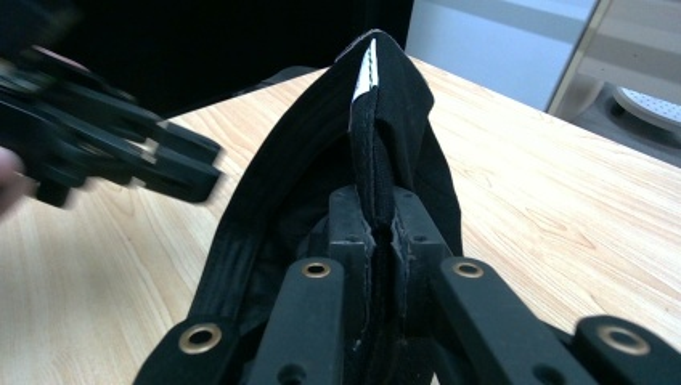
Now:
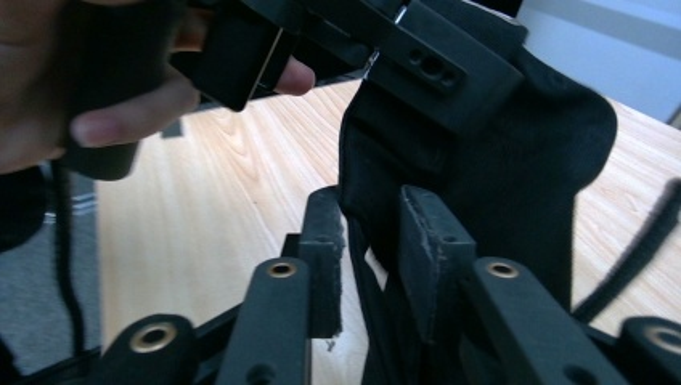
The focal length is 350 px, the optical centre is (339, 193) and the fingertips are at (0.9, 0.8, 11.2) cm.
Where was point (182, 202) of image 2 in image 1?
[47, 253]
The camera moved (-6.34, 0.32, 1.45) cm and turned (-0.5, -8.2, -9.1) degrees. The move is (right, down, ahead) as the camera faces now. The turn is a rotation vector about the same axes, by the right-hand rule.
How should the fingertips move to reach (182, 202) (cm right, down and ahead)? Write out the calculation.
Same point in image 1: (47, 253)
Lens distortion: small
Corrected for the turn = (47, 253) rotated by (0.5, 8.2, 9.1) degrees = (119, 206)
Disparity in x = 119 − 182 = -63 px
Pixels from centre = 119 − 339 = -220 px
Depth = (focal length × move right − pixels from centre × move ahead) / disparity = (350 × (-6.34) − (-220) × 1.45) / (-63) = (-2219 − (-319)) / (-63) = -1900 / (-63) = 30.2 cm
Right of the camera = (x − centre x) × depth / focal length = (182 − 339) × 30.2 / 350 = -13.5 cm
Down from the camera = (y − centre y) × depth / focal length = (202 − 193) × 30.2 / 350 = 0.8 cm
Offset = (right, down, depth) − fingertips = (-13.5, 0.8, 30.2) − (0.9, 0.8, 11.2) = (-14.4, 0.0, 19.0) cm
Would the fingertips close on that exact spot? no
